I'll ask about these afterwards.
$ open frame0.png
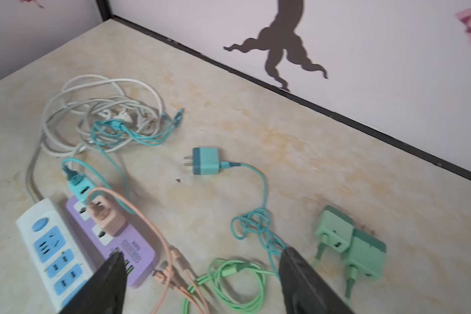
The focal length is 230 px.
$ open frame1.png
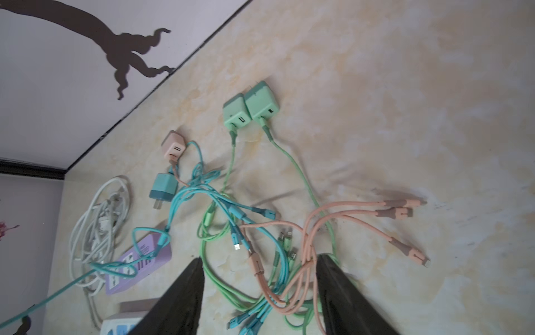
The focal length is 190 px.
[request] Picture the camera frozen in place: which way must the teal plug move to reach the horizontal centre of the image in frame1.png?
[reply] right
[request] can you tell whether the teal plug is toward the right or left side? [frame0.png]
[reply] right
